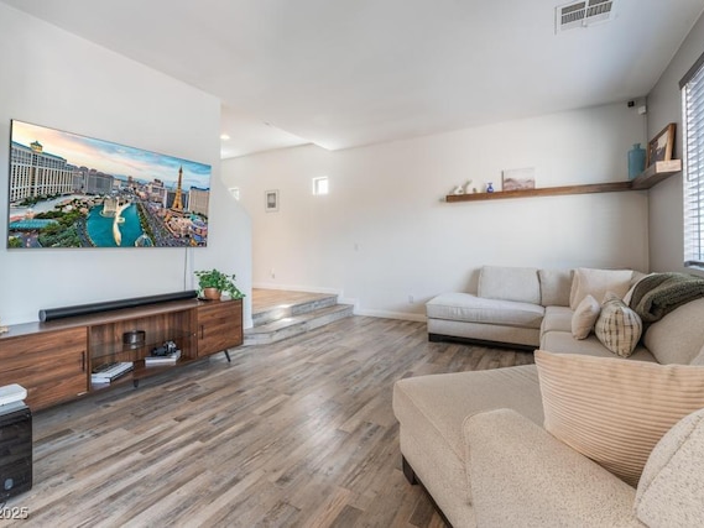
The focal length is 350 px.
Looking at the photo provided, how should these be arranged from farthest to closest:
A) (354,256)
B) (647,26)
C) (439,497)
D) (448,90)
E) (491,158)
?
(354,256)
(491,158)
(448,90)
(647,26)
(439,497)

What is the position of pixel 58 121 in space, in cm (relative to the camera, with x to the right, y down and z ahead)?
(-214, -104, 257)

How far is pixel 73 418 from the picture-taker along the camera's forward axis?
2.32 metres

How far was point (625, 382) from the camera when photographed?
76 centimetres

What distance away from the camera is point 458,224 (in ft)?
16.1

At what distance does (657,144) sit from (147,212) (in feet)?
15.3

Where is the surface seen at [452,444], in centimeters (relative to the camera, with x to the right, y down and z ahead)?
(36, 65, 125)

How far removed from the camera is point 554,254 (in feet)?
14.2

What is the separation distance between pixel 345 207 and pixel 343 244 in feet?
2.02

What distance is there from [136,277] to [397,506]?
2.77 meters

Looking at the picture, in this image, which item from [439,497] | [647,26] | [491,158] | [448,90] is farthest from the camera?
[491,158]

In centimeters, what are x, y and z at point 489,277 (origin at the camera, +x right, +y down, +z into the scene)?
(174, 17, 442)

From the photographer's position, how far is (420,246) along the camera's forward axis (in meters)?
5.21

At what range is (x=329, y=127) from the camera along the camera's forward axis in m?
4.70

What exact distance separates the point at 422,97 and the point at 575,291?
262 cm

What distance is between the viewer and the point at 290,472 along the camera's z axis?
5.79ft

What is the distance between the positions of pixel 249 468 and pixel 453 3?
3042mm

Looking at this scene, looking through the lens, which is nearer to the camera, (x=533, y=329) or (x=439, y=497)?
(x=439, y=497)

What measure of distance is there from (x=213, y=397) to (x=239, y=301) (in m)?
1.02

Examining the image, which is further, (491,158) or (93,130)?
(491,158)

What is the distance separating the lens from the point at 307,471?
177cm

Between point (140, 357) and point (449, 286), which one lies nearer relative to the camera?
point (140, 357)

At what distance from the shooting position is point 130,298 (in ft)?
9.83
